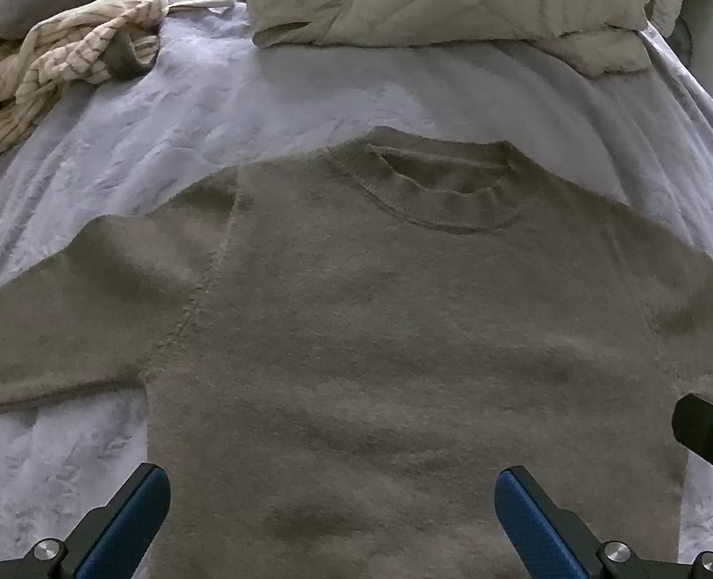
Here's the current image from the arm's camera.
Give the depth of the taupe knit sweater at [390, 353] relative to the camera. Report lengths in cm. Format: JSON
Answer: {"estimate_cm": 22.5}
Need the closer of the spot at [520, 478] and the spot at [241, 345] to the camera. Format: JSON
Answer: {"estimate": "spot at [520, 478]"}
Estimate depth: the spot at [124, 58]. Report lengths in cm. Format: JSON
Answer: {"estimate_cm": 34.4}
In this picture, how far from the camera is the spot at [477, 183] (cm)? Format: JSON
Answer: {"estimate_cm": 27.4}
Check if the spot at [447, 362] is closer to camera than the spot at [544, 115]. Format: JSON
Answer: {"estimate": true}
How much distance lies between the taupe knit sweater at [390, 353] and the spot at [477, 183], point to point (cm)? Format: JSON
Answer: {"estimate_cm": 14.6}
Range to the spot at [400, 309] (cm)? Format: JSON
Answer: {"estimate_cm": 23.6}
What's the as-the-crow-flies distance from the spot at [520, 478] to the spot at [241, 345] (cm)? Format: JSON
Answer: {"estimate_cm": 17.8}
